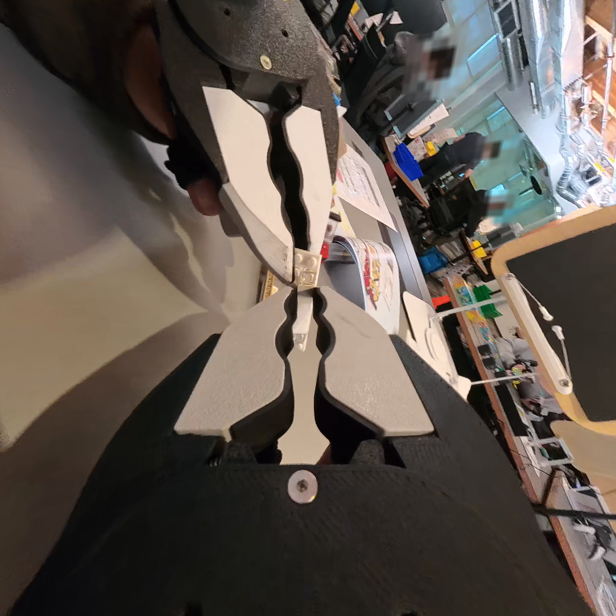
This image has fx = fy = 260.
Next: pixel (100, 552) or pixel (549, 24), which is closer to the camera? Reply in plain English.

Pixel (100, 552), it seems.

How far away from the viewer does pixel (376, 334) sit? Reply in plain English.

Looks like 0.095 meters.

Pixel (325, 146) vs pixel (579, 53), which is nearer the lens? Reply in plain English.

Pixel (325, 146), it seems.

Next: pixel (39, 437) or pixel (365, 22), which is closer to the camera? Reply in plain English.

I'd say pixel (39, 437).

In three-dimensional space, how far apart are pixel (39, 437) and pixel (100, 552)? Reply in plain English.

Estimated: 0.114 meters.

